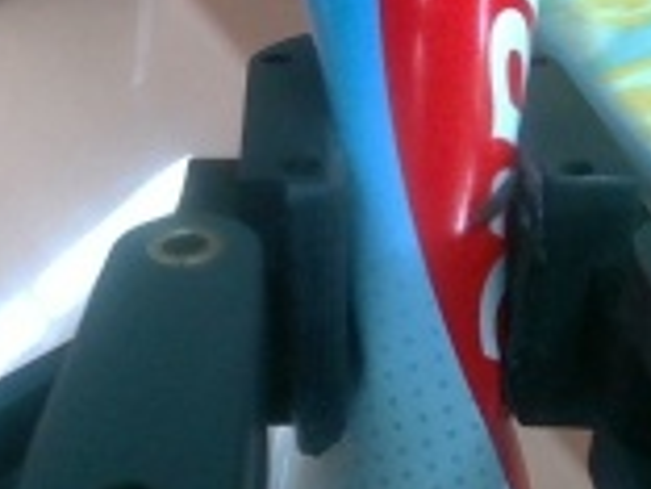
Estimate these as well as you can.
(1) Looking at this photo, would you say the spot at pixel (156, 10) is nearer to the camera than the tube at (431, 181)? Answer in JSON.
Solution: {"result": false}
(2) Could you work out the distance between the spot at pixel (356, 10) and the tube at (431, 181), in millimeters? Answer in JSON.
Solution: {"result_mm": 19}
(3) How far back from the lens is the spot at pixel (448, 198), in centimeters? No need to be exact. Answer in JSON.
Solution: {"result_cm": 9}
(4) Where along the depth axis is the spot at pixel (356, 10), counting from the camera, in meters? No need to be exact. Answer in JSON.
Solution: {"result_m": 0.09}
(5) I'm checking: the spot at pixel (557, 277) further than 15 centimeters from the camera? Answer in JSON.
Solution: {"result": false}
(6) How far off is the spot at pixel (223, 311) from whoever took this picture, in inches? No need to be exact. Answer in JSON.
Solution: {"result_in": 3}
